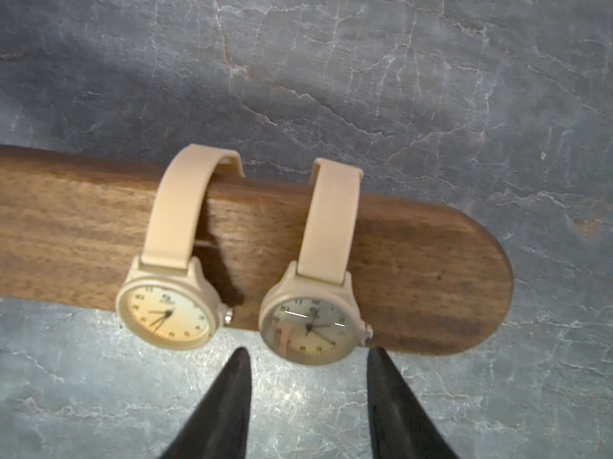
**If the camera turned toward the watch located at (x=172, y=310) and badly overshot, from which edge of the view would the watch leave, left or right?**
right

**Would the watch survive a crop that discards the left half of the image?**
no

